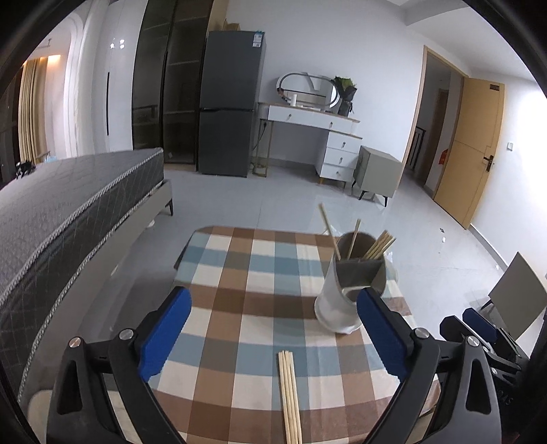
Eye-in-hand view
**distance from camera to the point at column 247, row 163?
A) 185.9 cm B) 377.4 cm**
A

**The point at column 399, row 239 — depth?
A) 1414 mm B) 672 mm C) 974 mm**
A

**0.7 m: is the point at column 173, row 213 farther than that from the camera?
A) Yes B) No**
A

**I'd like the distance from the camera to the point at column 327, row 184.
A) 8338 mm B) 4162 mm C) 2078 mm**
C

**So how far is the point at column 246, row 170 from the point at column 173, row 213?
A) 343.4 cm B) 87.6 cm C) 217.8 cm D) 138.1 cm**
B

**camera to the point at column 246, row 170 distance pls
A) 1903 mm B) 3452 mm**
A

